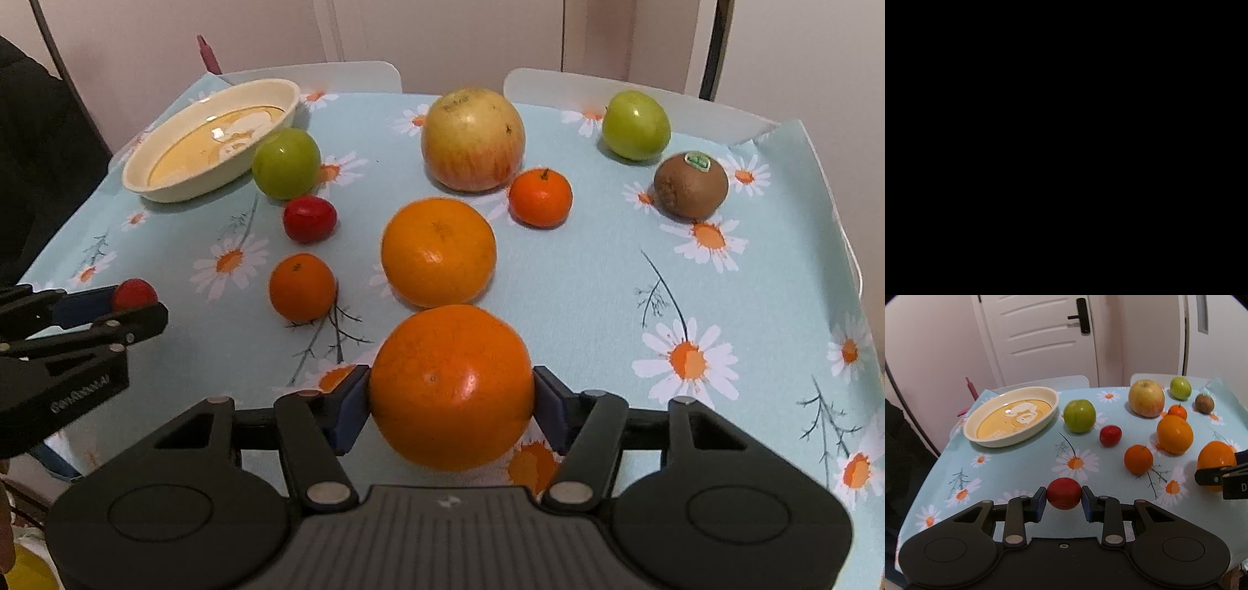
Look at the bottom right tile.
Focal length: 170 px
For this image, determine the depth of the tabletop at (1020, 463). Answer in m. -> 0.25
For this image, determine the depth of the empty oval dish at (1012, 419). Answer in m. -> 0.34
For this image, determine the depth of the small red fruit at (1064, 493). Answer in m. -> 0.14
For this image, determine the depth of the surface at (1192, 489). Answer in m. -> 0.16
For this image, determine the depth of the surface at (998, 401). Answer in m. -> 0.38
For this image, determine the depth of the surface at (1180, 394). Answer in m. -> 0.30
